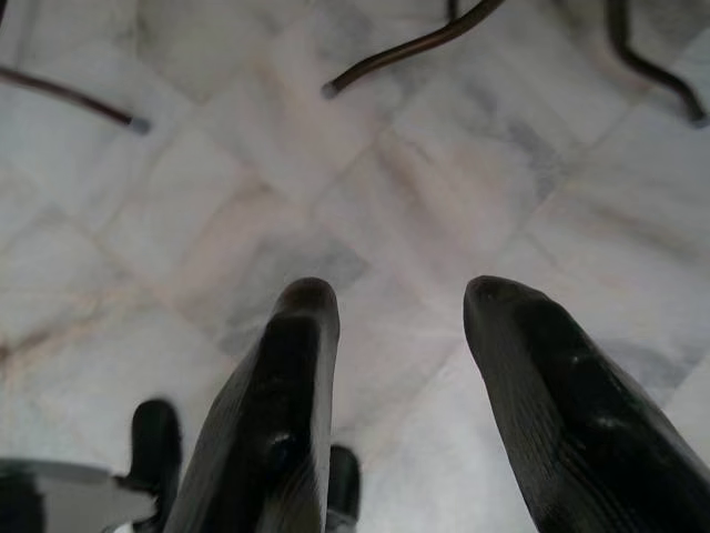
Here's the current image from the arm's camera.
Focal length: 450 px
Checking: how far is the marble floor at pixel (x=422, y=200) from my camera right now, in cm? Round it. 73
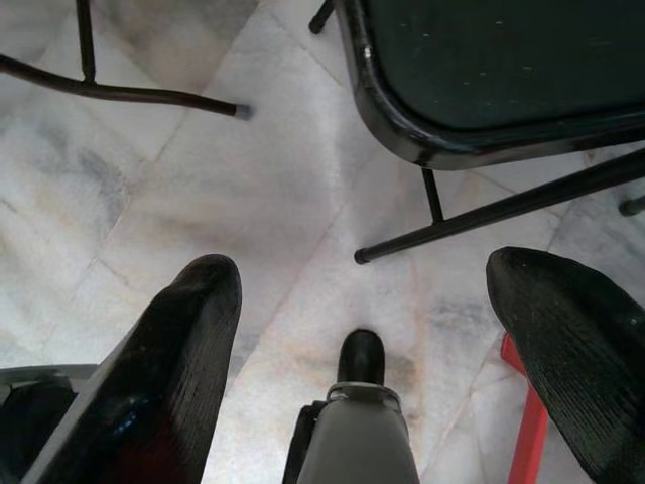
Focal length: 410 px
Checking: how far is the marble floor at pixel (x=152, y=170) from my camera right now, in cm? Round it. 71
